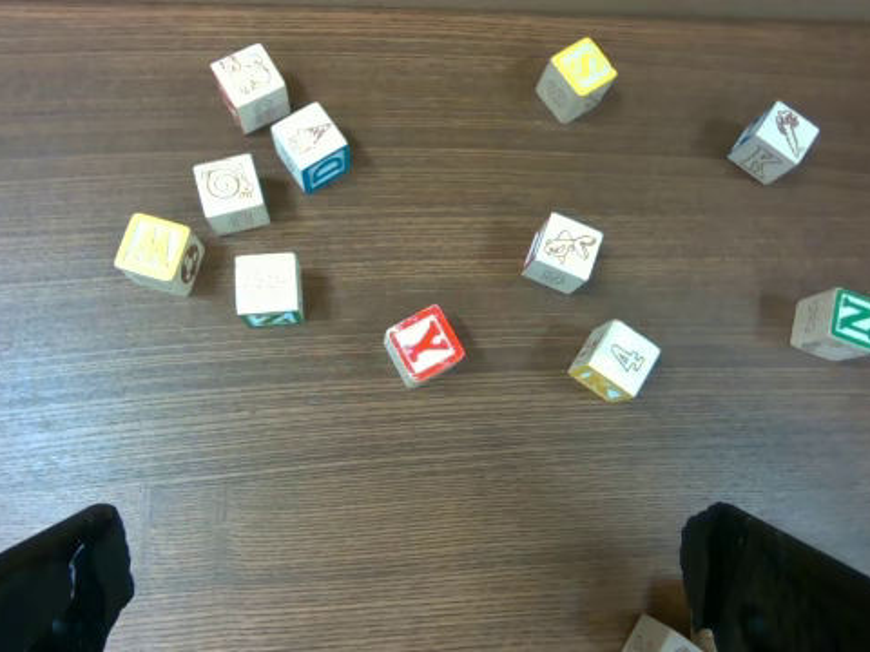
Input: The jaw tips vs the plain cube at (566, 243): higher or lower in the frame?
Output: In the frame, the jaw tips appear lower than the plain cube at (566, 243).
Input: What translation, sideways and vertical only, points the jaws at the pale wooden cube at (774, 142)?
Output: 207 mm to the right and 20 mm up to line up with the pale wooden cube at (774, 142).
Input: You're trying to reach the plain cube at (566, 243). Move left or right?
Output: Right, as far as I can tell.
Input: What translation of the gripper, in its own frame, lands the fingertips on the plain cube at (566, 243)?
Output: The TCP reaches the plain cube at (566, 243) after a tool-frame translation of 79 mm to the right, 25 mm down and 228 mm forward.
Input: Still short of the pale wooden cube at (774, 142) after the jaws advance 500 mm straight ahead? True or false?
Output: false
